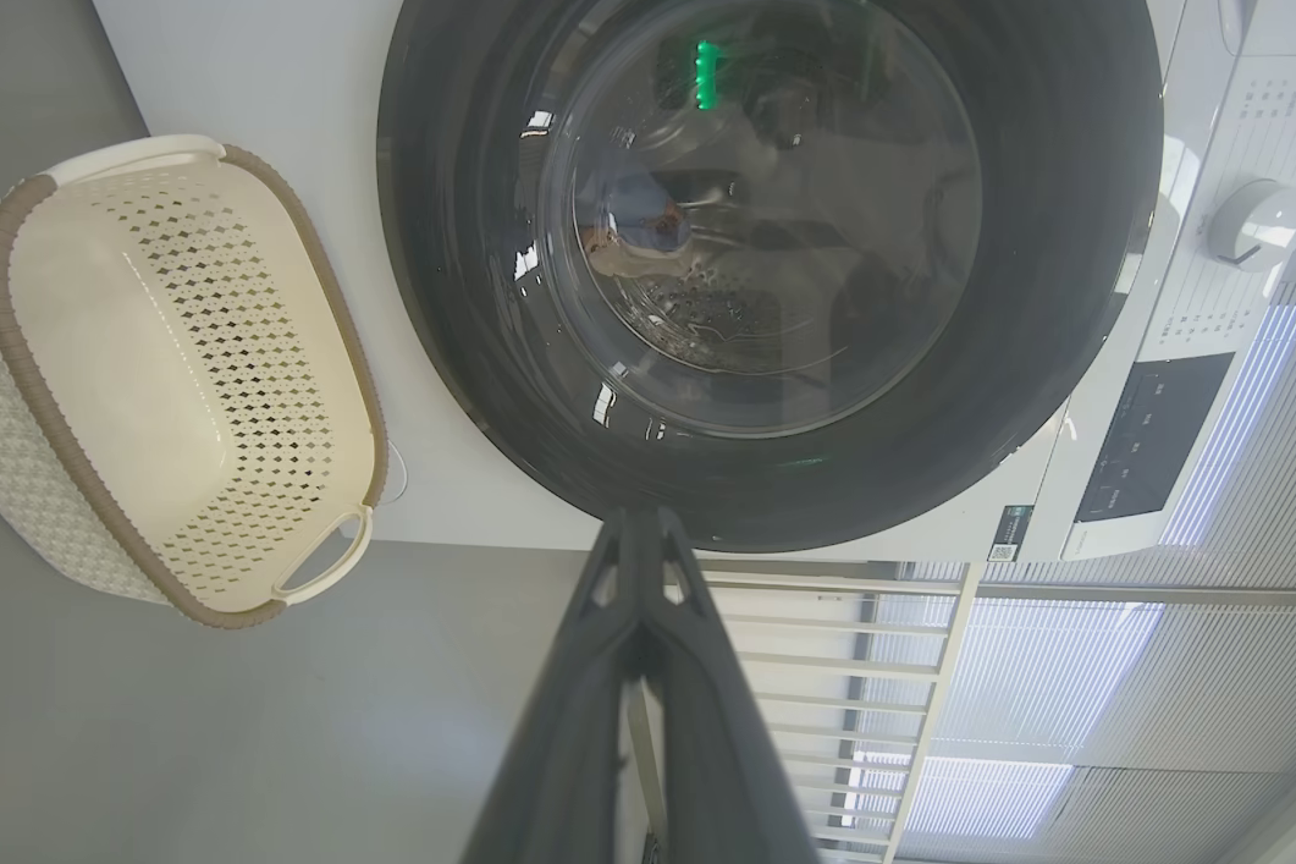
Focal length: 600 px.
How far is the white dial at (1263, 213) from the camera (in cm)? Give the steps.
Actual size ~ 5.3 cm
Edges: (1242, 270), (1275, 182)
Size in the image = sqrt((1275 - 1242)**2 + (270 - 182)**2) = 94 px
Distance from the camera = focal length * actual size / size in the image = 600 * 5.3 / 94 = 33.8 cm
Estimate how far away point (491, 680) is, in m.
1.03
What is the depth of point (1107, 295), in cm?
34.6
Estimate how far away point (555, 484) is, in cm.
46.6
